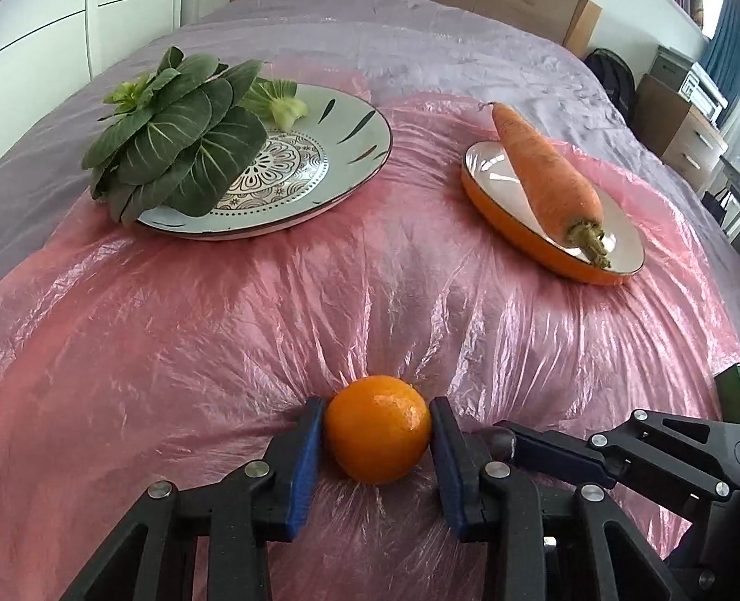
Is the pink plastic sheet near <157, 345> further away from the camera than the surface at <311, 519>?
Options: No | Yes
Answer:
Yes
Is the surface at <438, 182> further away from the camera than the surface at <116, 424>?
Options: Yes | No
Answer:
Yes
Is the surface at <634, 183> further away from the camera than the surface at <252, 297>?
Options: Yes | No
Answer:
Yes
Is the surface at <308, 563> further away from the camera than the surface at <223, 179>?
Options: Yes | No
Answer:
No
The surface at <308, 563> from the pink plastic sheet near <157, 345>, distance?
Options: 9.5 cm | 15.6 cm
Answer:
9.5 cm
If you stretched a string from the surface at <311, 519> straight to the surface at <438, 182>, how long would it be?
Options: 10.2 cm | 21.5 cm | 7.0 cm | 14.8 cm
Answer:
21.5 cm
